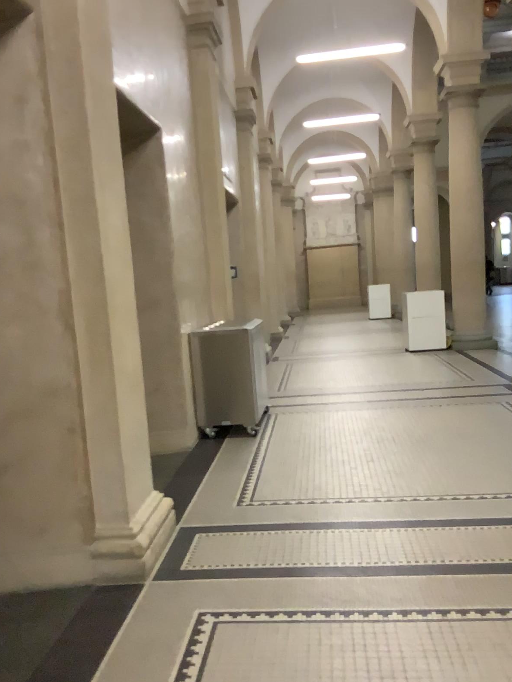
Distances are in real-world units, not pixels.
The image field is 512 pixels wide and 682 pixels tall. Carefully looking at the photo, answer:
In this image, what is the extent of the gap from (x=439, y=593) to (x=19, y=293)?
2360mm

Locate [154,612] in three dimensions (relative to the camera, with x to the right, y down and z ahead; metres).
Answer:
(-0.45, 1.21, 2.99)

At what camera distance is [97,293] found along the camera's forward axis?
3.32 metres

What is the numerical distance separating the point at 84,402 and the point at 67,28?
1.81m

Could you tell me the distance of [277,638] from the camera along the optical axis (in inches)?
107

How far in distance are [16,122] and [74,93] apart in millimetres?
333

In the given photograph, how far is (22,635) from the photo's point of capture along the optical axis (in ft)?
9.37

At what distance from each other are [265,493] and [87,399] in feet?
5.45

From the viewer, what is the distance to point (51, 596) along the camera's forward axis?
3208 millimetres

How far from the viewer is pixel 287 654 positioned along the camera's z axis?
2583 millimetres

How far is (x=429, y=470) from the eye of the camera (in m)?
4.75

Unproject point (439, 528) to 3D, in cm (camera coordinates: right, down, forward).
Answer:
(100, 103, 372)

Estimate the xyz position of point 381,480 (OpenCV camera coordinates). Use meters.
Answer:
(0.85, 0.95, 4.62)

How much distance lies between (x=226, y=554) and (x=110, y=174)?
206cm

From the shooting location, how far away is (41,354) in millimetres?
3242

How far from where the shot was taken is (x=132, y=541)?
3459 mm

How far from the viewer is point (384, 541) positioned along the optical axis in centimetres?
360
